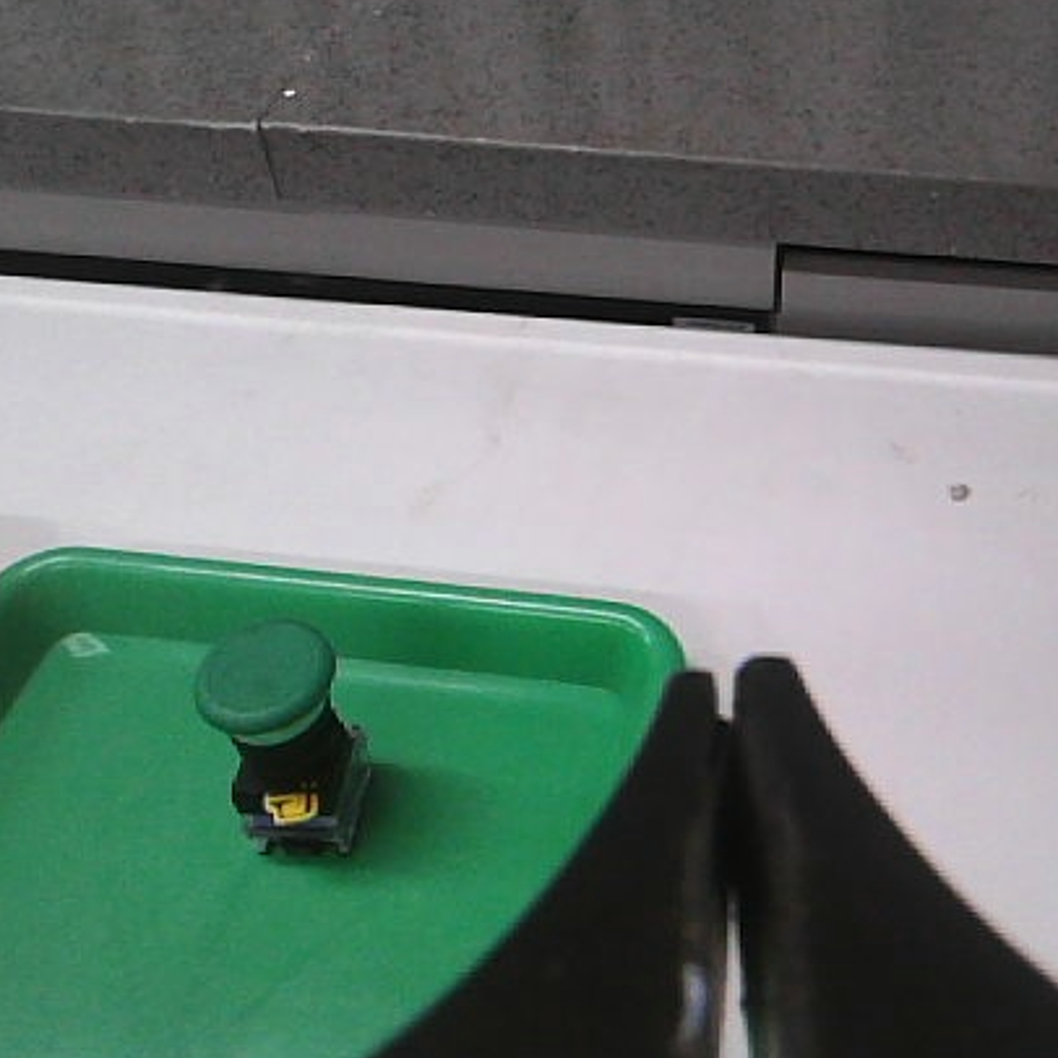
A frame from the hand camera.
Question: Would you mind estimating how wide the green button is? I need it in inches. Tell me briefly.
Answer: The green button is roughly 1.5 inches across.

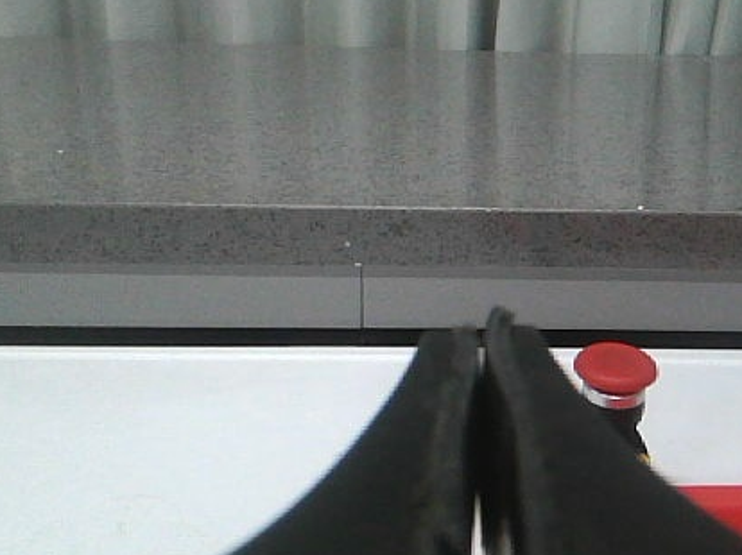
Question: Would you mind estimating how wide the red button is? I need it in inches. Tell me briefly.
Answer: The red button is roughly 1.5 inches across.

